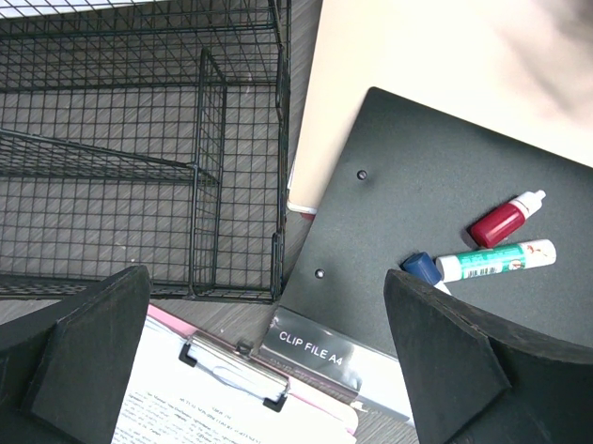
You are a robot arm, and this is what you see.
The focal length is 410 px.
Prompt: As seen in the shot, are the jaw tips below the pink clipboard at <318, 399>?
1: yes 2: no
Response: 2: no

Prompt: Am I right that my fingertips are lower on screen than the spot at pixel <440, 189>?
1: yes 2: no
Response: 1: yes

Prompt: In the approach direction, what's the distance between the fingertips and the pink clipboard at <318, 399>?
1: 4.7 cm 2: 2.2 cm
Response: 2: 2.2 cm

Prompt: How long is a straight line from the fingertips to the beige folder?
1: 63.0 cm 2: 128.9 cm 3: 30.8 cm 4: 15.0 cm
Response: 3: 30.8 cm

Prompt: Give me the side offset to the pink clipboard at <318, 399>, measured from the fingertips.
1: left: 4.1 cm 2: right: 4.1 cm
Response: 2: right: 4.1 cm

